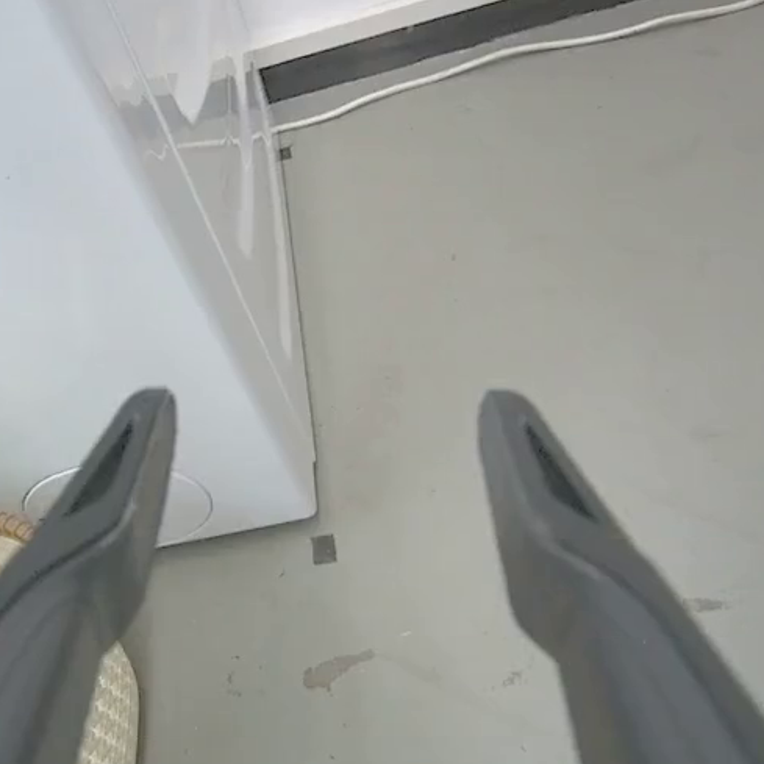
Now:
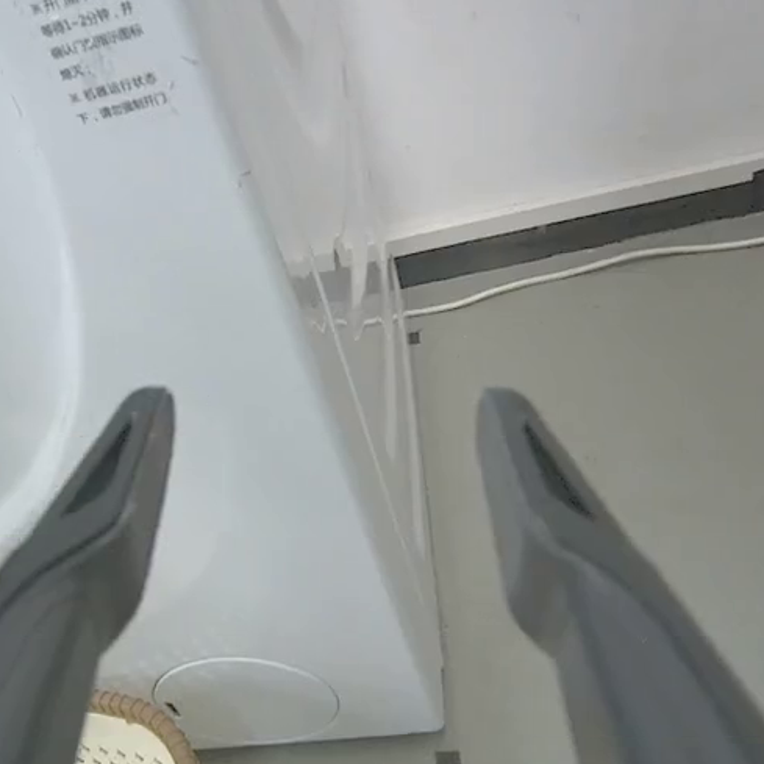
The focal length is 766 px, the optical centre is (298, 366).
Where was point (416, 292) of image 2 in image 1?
[285, 107]
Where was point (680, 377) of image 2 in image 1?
[544, 173]
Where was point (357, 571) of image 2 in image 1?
[206, 362]
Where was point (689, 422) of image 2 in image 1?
[551, 217]
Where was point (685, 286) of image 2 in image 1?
[551, 83]
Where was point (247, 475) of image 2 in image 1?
[72, 265]
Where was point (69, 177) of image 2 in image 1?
out of view
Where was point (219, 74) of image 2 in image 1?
out of view
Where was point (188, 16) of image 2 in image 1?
out of view
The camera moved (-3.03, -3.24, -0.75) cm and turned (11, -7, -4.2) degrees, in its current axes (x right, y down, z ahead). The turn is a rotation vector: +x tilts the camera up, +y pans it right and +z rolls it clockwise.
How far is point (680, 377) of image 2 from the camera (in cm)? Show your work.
Match in image 1: (544, 173)
Lens distortion: small
With the camera's turn undone = (544, 173) rotated by (-11, 7, 4.2) degrees = (652, 341)
Shift in y = 341 − 377 = -36 px
Pixels from centre = 341 − 366 = -25 px
Depth = (focal length × move down − pixels from centre × move ahead) / shift = (766 × (-3.24) − (-25) × (-0.75)) / (-36) = (-2481.84 − 18.75) / (-36) = -2500.59 / (-36) = 69.5 cm
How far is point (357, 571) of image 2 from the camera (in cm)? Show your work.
Match in image 1: (206, 362)
Lens distortion: small
With the camera's turn undone = (206, 362) rotated by (-11, 7, 4.2) degrees = (295, 507)
Shift in y = 507 − 571 = -64 px
Pixels from centre = 507 − 366 = 141 px
Depth = (focal length × move down − pixels from centre × move ahead) / shift = (766 × (-3.24) − 141 × (-0.75)) / (-64) = (-2481.84 − (-105.75)) / (-64) = -2376.09 / (-64) = 37.1 cm
